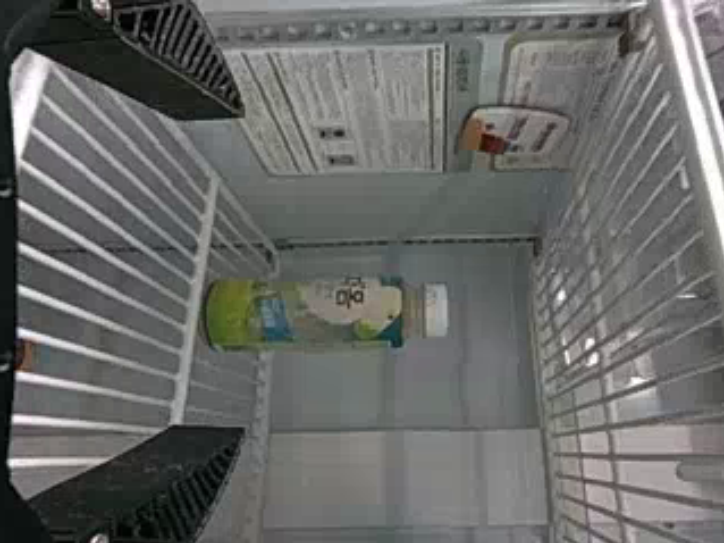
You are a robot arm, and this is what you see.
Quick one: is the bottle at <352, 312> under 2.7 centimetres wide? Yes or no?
No
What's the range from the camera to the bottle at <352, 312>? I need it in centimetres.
It's 35.0 centimetres away.
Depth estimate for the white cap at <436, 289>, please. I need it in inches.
That's 14.5 inches.
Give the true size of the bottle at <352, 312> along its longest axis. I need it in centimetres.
Somewhere around 17.5 centimetres.
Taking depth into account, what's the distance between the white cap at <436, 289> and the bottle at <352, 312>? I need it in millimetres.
roughly 64 millimetres
